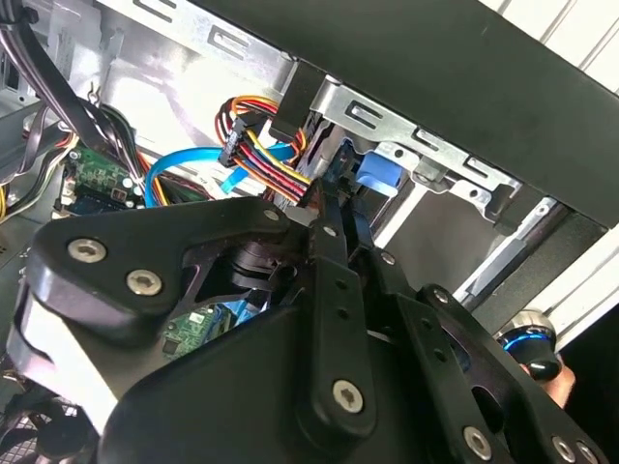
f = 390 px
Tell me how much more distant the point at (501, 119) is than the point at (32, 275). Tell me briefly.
Relative to the point at (32, 275), the point at (501, 119) is further back by 57 millimetres.
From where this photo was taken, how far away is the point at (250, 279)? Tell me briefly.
The point at (250, 279) appears at a camera distance of 108 millimetres.
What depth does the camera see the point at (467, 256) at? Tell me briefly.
The distance from the camera to the point at (467, 256) is 188 millimetres.
